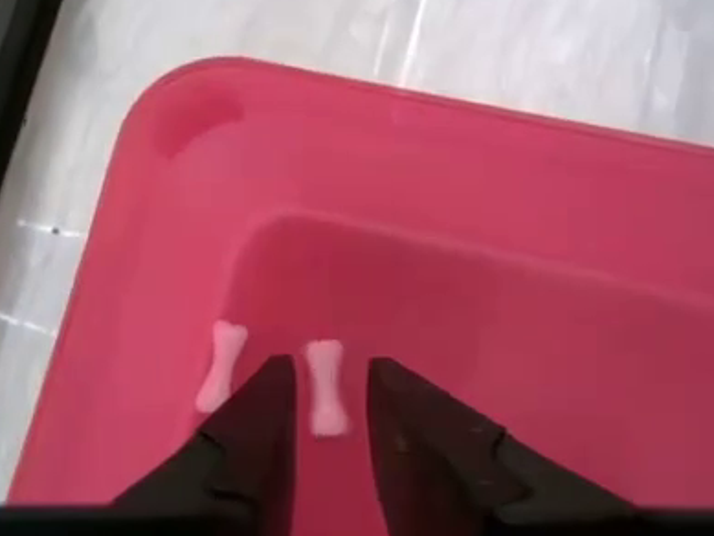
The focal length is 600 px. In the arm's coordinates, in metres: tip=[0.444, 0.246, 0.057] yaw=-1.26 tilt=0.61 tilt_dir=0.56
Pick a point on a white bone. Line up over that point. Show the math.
White bone: pixel (323, 349)
Going straight down, the gripper lands at: (349, 394)
Error right in the image ≈ -0.006 m
Error up in the image ≈ 0.011 m
Image right, in the arm's axes = (cos(yaw), sin(yaw)) = (cos(-1.26), sin(-1.26)) = (0.306, -0.952)
Image up, in the arm's axes = (-sin(yaw), cos(yaw)) = (0.952, 0.306)
Move = error right × image right + error up × image up = -0.006 × (0.306, -0.952) + 0.011 × (0.952, 0.306) = (0.009, 0.009) m
Goal = tip + move = (0.444, 0.246) + (0.009, 0.009) = (0.453, 0.255) m
Length of the move = √(0.009² + 0.009²) = 0.013 m
Lined up to begin with (within 0.02 m)? 0.013 < 0.02, so yes
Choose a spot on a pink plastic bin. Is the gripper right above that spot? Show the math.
Pink plastic bin: pixel (601, 274)
Going straight down, the gripper lands at: (349, 394)
Error right in the image ≈ 0.065 m
Error up in the image ≈ 0.029 m
Image right, in the arm's axes = (cos(yaw), sin(yaw)) = (cos(-1.26), sin(-1.26)) = (0.306, -0.952)
Image up, in the arm's axes = (-sin(yaw), cos(yaw)) = (0.952, 0.306)
Move = error right × image right + error up × image up = 0.065 × (0.306, -0.952) + 0.029 × (0.952, 0.306) = (0.047, -0.053) m
Goal = tip + move = (0.444, 0.246) + (0.047, -0.053) = (0.491, 0.193) m
Length of the move = √(0.047² + (-0.053)²) = 0.071 m
Lined up (within 0.02 m)? 0.071 ≥ 0.02, so no
